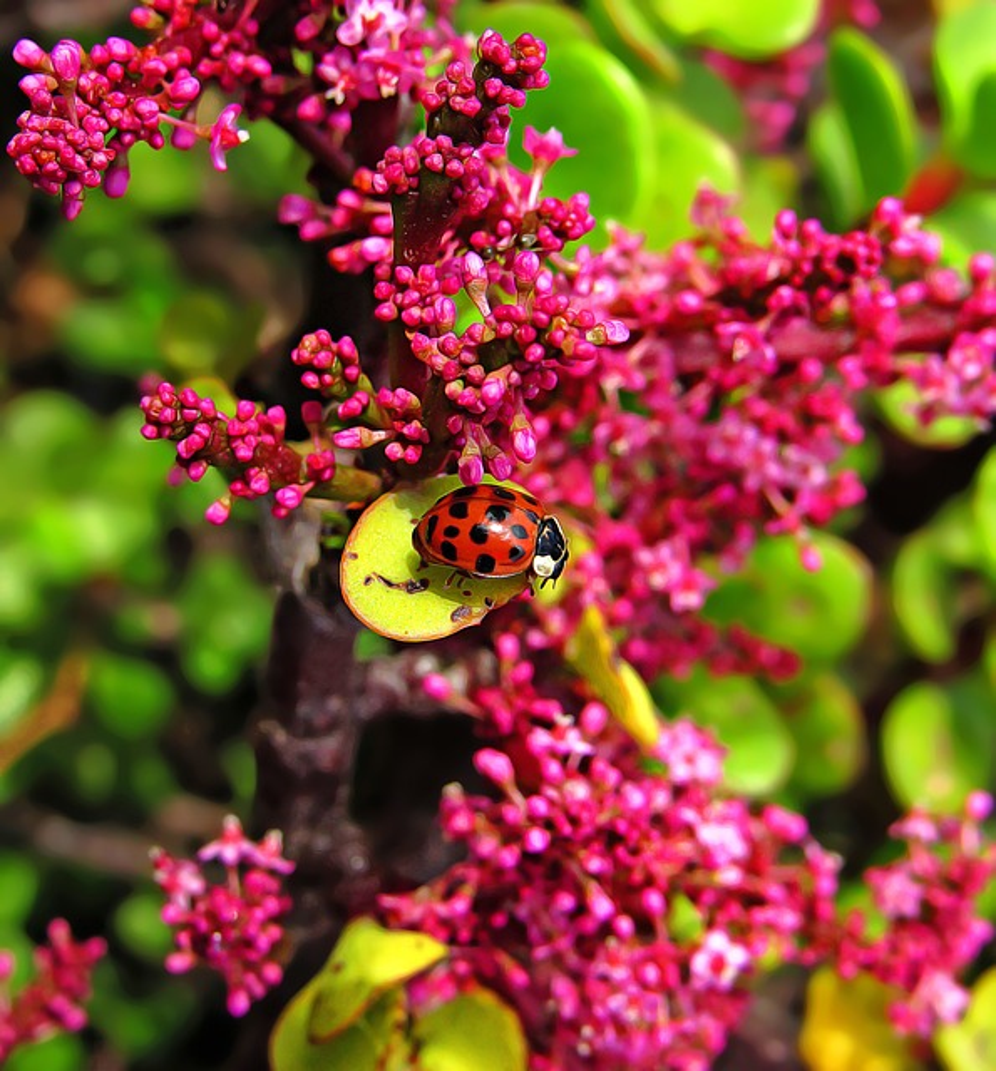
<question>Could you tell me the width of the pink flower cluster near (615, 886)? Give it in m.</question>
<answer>0.017 metres</answer>
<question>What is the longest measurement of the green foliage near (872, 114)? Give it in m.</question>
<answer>0.010 metres</answer>
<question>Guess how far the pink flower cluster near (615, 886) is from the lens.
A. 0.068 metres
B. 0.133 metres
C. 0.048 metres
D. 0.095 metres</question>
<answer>D. 0.095 metres</answer>
